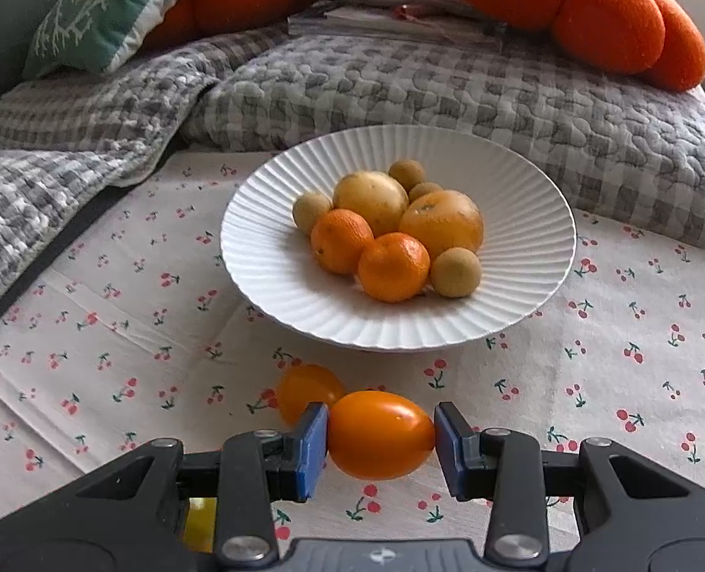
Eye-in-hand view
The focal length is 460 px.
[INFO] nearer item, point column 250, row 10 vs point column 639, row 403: point column 639, row 403
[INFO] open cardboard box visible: 0
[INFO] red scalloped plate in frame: 0
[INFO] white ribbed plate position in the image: column 285, row 282
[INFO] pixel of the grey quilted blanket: column 447, row 96
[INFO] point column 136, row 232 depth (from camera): 349 millimeters
